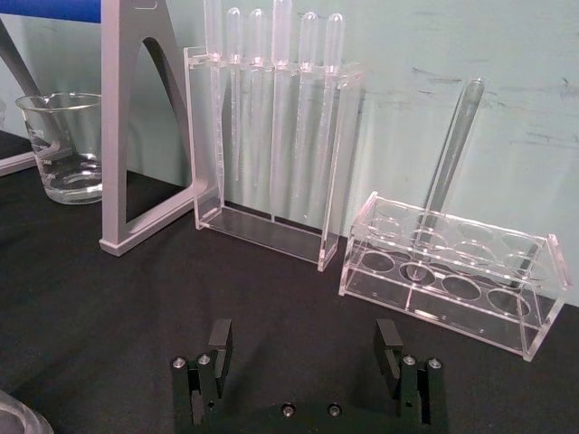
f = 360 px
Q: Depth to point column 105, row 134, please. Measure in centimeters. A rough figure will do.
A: about 32 cm
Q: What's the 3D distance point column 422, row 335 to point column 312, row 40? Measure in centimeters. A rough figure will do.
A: about 25 cm
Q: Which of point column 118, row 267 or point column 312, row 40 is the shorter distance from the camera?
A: point column 312, row 40
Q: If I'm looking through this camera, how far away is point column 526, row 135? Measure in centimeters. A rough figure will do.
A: about 29 cm
